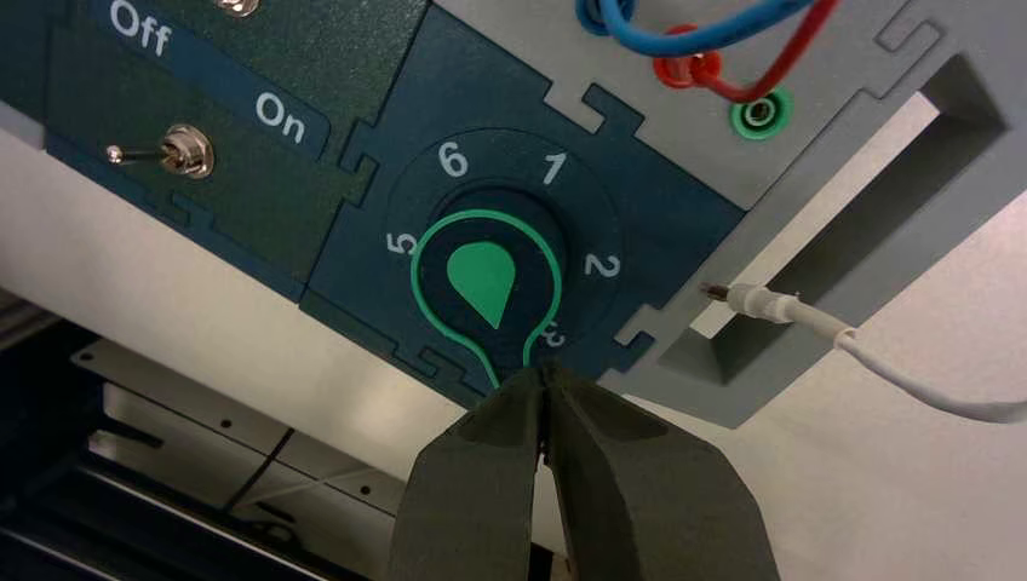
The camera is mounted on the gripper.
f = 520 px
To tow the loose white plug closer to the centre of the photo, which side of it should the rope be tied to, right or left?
Left

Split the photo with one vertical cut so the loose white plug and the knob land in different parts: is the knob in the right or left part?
Left

